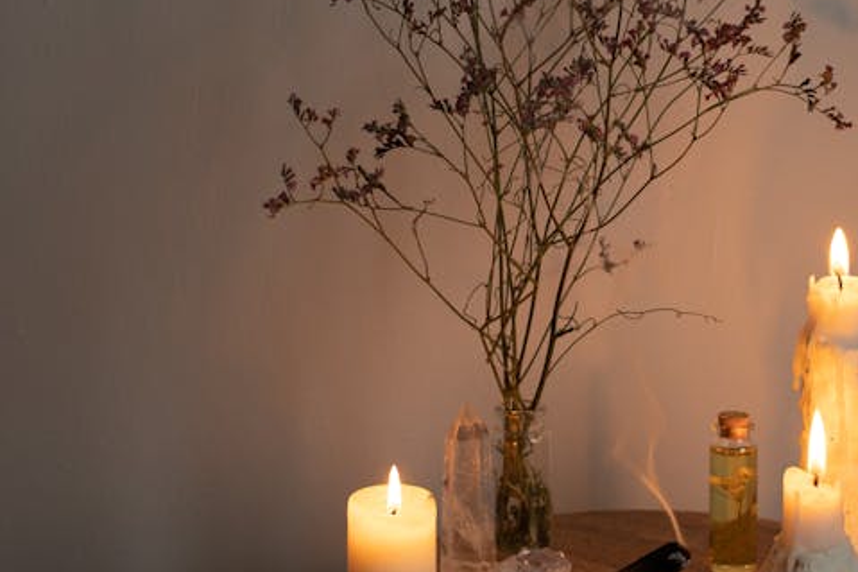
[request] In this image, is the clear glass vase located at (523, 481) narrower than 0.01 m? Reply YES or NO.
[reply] NO
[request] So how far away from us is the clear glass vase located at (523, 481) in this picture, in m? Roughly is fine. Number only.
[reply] 1.2
